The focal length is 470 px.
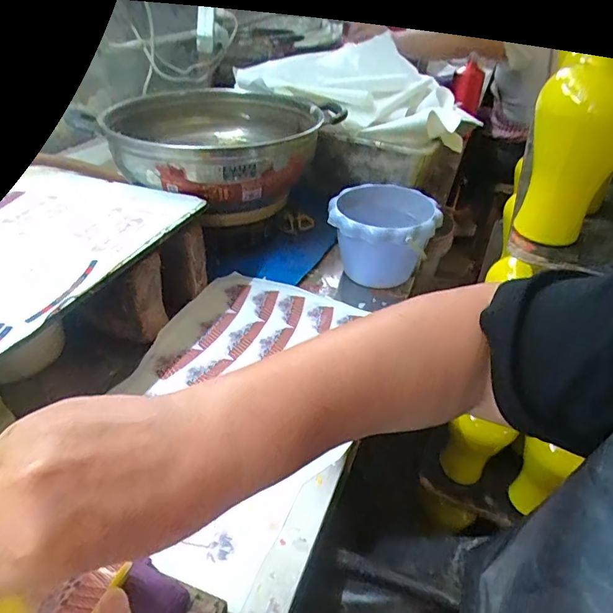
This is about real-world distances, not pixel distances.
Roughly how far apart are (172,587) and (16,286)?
32.0cm

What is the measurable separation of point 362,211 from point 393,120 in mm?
271

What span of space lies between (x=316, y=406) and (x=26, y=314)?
0.321m

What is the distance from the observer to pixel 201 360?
0.577 metres

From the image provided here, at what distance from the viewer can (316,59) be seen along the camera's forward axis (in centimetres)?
108.5

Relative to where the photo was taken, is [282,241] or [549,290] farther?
[282,241]

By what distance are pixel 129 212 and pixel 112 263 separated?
121mm

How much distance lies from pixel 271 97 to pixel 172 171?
345 mm

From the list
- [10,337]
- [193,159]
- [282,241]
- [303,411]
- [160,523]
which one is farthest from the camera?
[282,241]

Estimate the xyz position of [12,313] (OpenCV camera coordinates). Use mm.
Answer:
(-269, 6, 429)

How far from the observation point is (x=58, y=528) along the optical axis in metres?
0.176

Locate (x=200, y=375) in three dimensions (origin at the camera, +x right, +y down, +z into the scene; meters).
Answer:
(-0.127, 0.082, 0.560)

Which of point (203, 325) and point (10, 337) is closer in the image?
point (10, 337)

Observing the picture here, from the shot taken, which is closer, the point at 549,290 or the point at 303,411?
the point at 303,411

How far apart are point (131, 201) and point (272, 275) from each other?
0.241 metres

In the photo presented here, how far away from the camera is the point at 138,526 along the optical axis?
0.194 meters

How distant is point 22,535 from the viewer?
0.564 feet

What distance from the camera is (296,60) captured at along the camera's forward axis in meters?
1.136

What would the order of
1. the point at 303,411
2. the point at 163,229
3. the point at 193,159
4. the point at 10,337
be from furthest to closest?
the point at 193,159 > the point at 163,229 > the point at 10,337 > the point at 303,411

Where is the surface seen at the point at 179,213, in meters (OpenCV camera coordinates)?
(-0.159, -0.116, 0.588)

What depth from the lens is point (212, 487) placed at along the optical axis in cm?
21.6

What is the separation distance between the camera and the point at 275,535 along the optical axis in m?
0.403

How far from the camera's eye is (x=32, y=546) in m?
0.171
